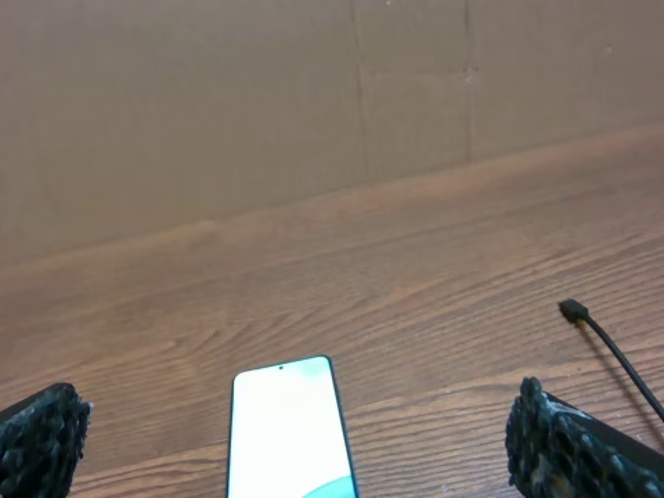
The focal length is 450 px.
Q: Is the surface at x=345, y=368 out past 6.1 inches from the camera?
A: yes
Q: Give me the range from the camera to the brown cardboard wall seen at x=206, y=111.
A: 21.8 inches
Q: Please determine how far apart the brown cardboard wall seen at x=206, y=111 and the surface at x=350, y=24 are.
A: 8.1 inches
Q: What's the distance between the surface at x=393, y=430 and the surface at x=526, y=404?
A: 8.1 inches
